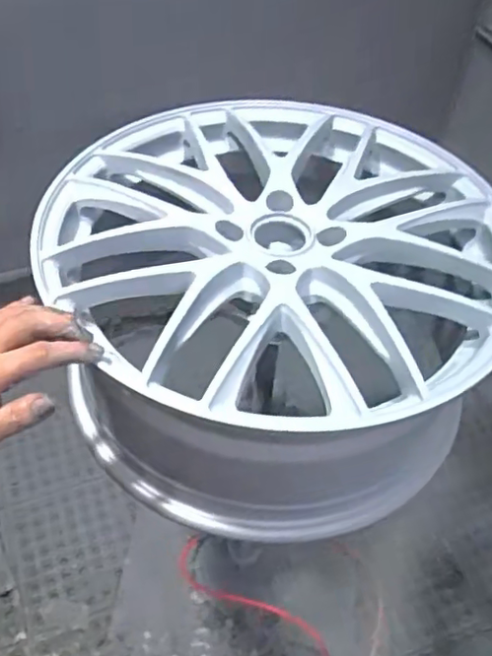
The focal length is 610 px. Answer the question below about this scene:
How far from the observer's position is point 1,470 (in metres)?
1.423

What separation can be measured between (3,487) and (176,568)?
45.2cm

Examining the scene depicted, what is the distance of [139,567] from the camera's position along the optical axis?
4.320ft

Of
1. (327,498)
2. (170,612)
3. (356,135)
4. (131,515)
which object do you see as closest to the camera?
(327,498)

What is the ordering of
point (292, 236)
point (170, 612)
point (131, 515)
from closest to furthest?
point (292, 236)
point (170, 612)
point (131, 515)

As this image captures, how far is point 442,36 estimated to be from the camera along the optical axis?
1.532 meters

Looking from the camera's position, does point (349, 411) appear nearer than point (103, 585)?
Yes

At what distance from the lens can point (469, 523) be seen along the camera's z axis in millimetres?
1426

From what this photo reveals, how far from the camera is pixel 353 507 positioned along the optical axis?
59.8 cm

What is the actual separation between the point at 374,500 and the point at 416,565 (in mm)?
892

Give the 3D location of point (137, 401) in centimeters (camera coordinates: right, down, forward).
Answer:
(-9.5, 6.4, 52.9)

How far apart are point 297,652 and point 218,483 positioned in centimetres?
82.7

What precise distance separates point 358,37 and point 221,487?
55.21 inches

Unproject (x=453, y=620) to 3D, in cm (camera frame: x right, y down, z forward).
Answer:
(44.1, 62.3, 129.0)

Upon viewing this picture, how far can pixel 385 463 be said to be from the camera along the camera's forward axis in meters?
0.553

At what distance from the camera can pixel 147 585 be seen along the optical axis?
129.2cm

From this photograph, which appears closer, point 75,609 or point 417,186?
point 417,186

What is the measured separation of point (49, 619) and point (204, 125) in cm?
104.3

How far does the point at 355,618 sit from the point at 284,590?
16.7 centimetres

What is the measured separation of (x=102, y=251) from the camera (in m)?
0.574

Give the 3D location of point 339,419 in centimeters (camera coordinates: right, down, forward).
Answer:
(7.0, 6.9, 45.8)

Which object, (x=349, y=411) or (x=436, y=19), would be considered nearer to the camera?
(x=349, y=411)

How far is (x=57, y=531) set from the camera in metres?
1.357
